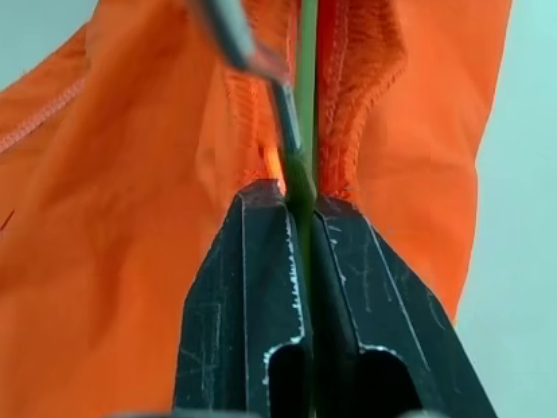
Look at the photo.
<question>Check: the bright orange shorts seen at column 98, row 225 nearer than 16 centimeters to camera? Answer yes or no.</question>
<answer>no</answer>
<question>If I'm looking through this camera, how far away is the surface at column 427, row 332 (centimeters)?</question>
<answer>6.4 centimeters</answer>
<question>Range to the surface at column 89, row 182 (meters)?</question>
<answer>0.207 meters</answer>
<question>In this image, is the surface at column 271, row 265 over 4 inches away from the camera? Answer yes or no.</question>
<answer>no</answer>
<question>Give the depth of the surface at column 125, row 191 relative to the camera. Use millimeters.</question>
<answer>211 millimeters</answer>
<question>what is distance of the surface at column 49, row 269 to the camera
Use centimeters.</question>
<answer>20.6 centimeters</answer>
